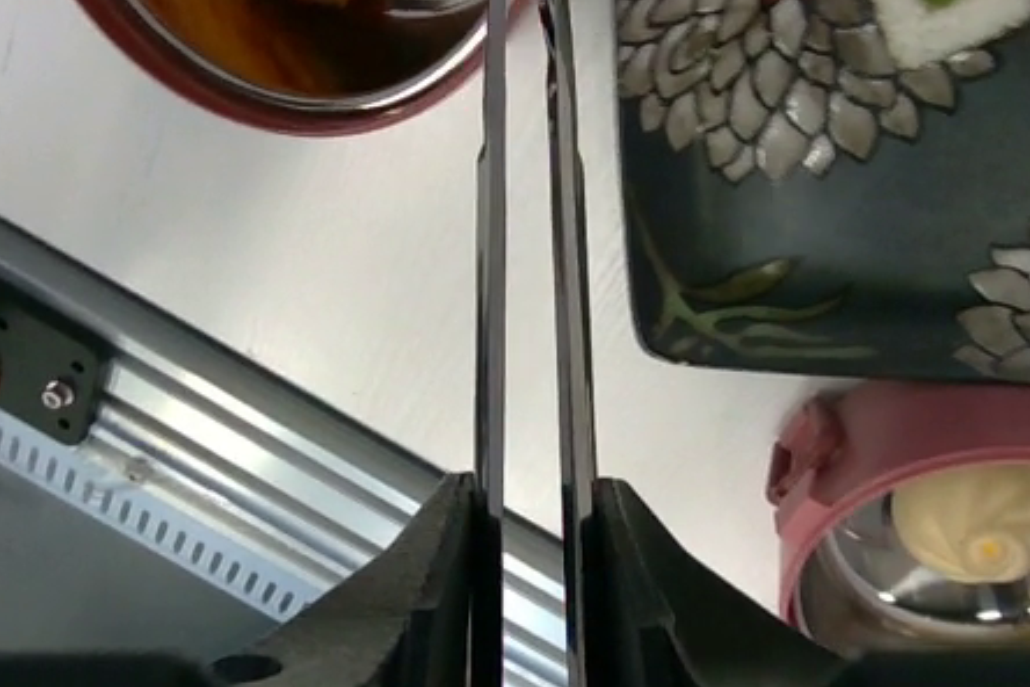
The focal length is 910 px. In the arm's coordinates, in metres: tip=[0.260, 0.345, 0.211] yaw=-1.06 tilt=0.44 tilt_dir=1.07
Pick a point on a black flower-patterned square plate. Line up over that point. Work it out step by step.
Black flower-patterned square plate: at (980, 214)
Where the gripper would land: (675, 176)
Offset right in the picture ≈ 0.100 m
Offset up in the picture ≈ -0.009 m
Picture right, in the arm's axes = (cos(yaw), sin(yaw)) = (cos(-1.06), sin(-1.06)) = (0.489, -0.872)
Picture up, in the arm's axes = (-sin(yaw), cos(yaw)) = (0.872, 0.489)
Move = offset right * picture right + offset up * picture up = 0.100 * (0.489, -0.872) + (-0.009) * (0.872, 0.489) = (0.041, -0.092) m
New position = tip + move = (0.260, 0.345) + (0.041, -0.092) = (0.301, 0.253) m
Distance to move = sqrt(0.041^2 + (-0.092)^2) = 0.101 m
Lined up before moving (within 0.02 m)? 0.101 >= 0.02, so no
